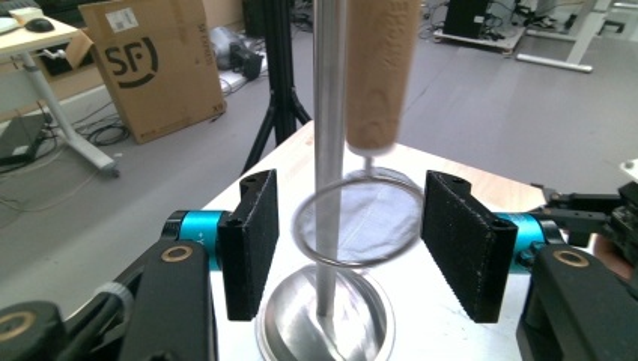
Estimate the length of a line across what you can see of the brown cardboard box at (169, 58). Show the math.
Physical span ~ 51.6 cm
Edges: (103, 77), (209, 48)
Apparent span = sqrt((209 - 103)**2 + (77 - 48)**2) = 110 px
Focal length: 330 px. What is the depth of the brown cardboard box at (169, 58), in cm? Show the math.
Depth = focal length * physical span / apparent span = 330 * 51.6 / 110 = 154.8 cm
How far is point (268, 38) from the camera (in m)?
1.271
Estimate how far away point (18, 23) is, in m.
1.144
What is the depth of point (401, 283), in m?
0.386
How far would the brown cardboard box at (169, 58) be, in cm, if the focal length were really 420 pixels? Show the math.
Depth = focal length * physical span / apparent span = 420 * 51.6 / 110 = 197.0 cm
